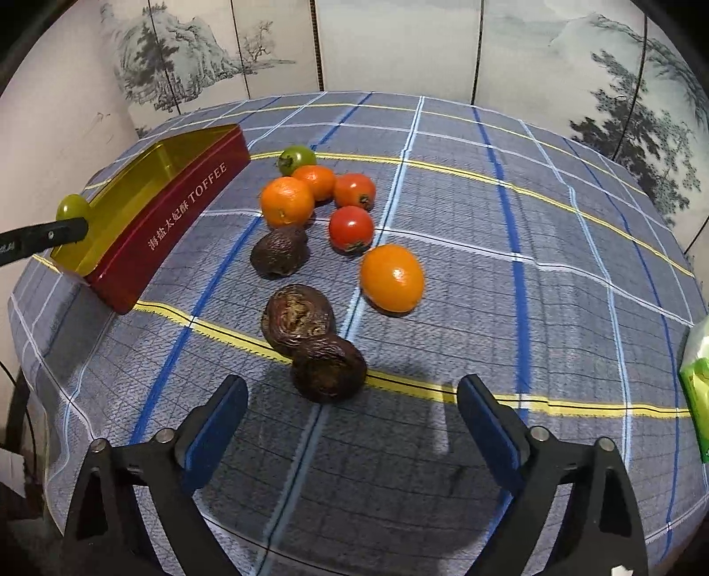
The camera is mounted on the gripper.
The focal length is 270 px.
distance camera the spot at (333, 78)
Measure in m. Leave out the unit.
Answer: 0.673
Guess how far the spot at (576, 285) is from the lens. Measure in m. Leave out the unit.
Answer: 0.160
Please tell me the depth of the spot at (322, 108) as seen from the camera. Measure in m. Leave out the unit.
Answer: 0.385
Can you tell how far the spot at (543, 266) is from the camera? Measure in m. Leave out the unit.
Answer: 0.172
